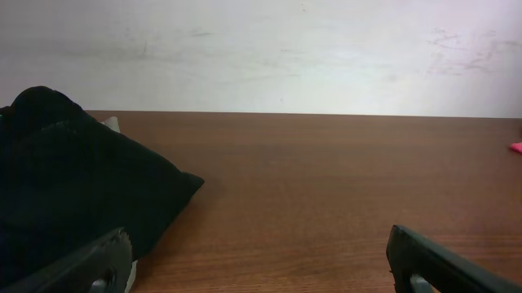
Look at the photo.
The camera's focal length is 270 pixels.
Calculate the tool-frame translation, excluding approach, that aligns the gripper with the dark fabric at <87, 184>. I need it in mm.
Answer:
Left 163 mm, down 67 mm.
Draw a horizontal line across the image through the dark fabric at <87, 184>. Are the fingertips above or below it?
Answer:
Below.
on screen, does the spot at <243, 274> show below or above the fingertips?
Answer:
Below.
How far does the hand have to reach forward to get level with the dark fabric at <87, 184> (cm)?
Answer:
Roughly 13.4 cm.
